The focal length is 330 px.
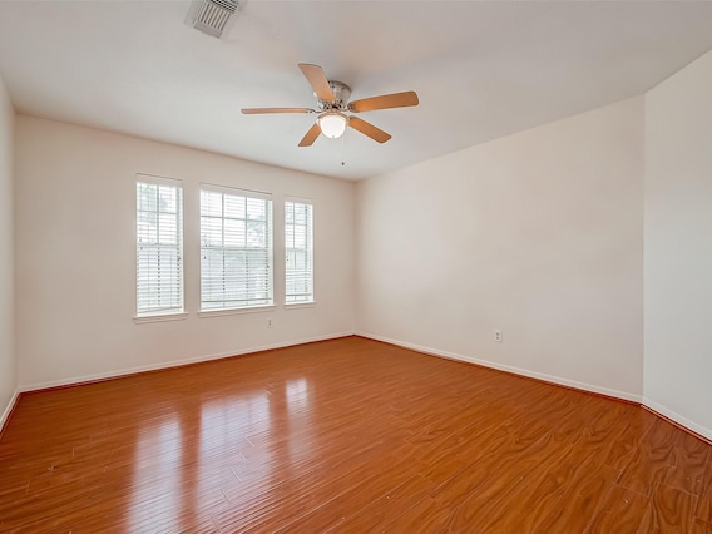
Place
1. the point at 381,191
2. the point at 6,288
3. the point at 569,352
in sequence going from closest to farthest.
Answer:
the point at 6,288 < the point at 569,352 < the point at 381,191

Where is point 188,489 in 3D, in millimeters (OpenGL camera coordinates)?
(-921, -1221, -1758)

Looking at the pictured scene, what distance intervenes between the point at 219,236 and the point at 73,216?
1522 mm

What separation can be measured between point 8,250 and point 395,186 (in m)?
4.50

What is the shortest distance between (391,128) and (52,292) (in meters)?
3.86

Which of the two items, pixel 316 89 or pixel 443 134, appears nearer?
pixel 316 89

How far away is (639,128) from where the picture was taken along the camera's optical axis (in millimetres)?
2944

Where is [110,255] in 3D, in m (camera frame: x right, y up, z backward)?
(-2.68, 0.13, -3.46)

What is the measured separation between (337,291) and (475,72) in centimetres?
379

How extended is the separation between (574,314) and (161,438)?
3.78m

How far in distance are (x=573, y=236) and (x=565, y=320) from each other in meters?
0.84

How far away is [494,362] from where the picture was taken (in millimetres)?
3954

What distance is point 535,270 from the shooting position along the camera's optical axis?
363 cm

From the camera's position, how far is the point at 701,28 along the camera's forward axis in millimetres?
2135

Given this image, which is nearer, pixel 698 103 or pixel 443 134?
pixel 698 103

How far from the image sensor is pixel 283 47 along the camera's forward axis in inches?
84.6

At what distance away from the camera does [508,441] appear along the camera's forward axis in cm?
233

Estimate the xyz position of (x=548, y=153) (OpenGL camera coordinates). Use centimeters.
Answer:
(200, 118, -351)

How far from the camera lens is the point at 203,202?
4.15 metres

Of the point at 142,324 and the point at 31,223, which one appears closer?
the point at 31,223

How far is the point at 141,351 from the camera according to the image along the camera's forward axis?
143 inches

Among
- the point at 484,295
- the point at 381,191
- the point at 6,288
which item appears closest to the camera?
the point at 6,288

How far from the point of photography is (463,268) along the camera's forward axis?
427cm
